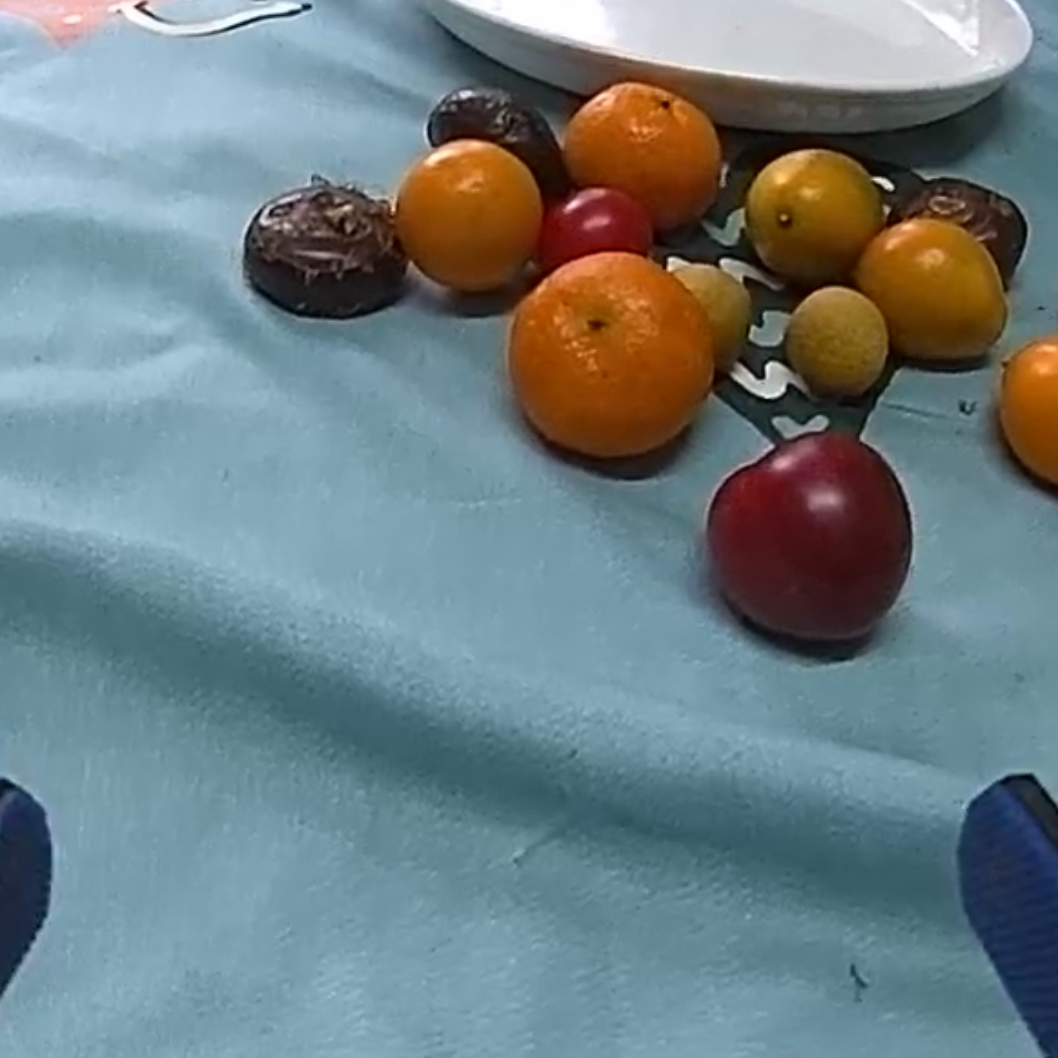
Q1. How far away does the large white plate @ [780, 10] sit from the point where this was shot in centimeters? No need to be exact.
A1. 44 cm.

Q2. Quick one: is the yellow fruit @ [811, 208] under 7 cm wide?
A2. Yes.

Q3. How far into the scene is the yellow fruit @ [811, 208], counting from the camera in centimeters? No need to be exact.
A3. 28 cm.

